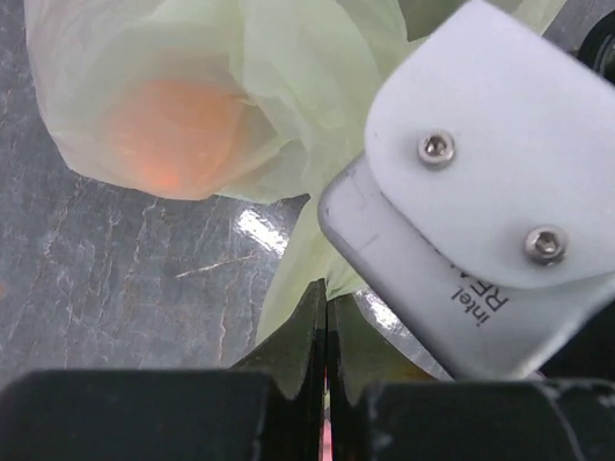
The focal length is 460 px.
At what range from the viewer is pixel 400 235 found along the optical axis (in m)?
0.07

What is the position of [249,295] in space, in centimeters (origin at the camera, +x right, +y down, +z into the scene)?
(-4.6, 5.3, 36.8)

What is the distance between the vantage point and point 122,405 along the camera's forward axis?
3.3 cm

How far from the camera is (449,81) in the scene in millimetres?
65

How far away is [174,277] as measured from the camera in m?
0.36

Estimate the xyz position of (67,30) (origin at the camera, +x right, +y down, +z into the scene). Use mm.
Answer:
(-146, -122, 283)

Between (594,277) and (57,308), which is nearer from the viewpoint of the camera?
(594,277)

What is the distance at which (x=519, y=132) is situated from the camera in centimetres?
6.1

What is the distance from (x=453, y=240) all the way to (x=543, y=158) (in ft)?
0.05

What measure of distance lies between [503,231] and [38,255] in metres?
0.37

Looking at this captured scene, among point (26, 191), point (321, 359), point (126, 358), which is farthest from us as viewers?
point (126, 358)

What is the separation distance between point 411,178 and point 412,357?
1.159ft

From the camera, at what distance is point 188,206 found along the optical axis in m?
0.35

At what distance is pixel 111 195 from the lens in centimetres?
34.3

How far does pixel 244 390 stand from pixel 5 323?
407mm

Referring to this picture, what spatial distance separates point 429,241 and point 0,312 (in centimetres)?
39.4

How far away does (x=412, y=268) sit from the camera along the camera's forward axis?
0.07 metres

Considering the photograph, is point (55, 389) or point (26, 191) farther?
point (26, 191)

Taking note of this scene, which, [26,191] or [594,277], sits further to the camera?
[26,191]

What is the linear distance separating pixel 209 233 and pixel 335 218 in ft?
0.94

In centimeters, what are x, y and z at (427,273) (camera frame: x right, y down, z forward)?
(1.9, 0.7, 7.2)

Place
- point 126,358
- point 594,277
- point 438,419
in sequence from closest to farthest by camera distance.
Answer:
point 438,419
point 594,277
point 126,358

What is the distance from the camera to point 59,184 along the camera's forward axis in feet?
1.11
